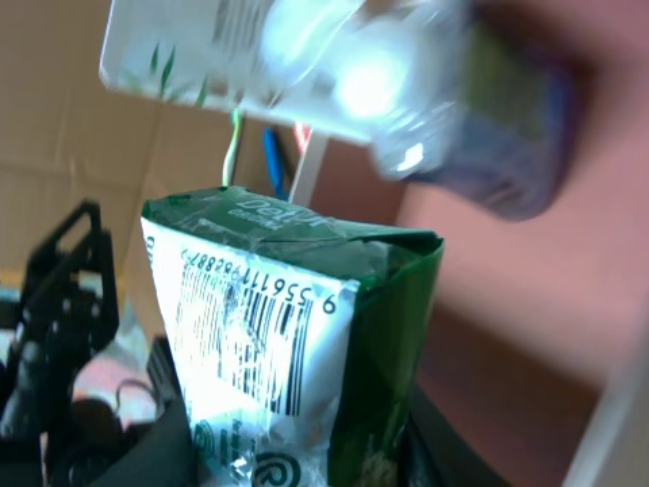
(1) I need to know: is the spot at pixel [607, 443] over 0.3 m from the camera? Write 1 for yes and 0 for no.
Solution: 0
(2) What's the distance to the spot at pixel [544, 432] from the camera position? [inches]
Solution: 8.7 in.
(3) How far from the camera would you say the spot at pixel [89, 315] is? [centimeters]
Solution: 32.8 cm.
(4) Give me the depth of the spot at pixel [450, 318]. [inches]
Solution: 10.6 in.
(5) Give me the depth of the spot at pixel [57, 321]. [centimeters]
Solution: 31.9 cm.
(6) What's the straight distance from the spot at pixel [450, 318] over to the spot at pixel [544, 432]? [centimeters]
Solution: 7.6 cm.
